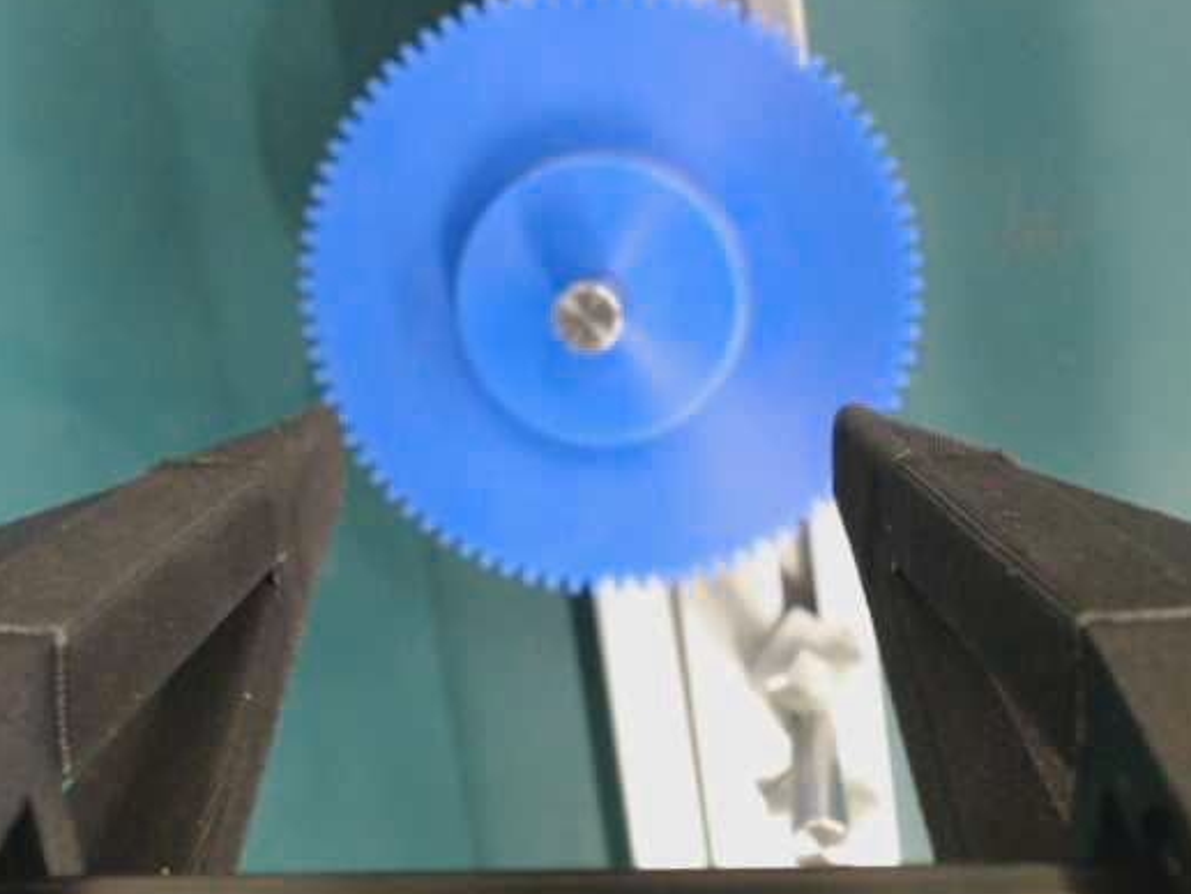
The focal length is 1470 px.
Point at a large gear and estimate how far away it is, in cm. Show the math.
Pixel: (613, 238)
Edge pixels: (415, 514), (794, 47)
Apparent size = √((794 - 415)² + (514 - 47)²) = 601 px
Real size ≈ 12.0 cm
Depth = focal length · real size / apparent size = 1470 · 12.0 / 601 = 29.4 cm
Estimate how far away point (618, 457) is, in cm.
29.3
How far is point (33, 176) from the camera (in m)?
0.345
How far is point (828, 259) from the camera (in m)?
0.284
